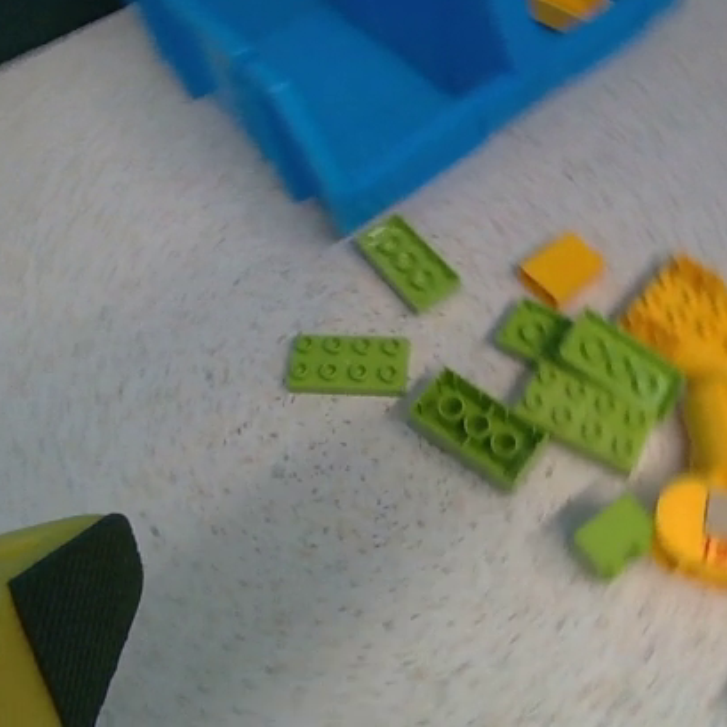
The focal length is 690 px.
Which lies nearer to the arm's fingertips, the small green lego at 399,255 or the green brick at 457,415? Reply in plain English.
Pretty sure it's the green brick.

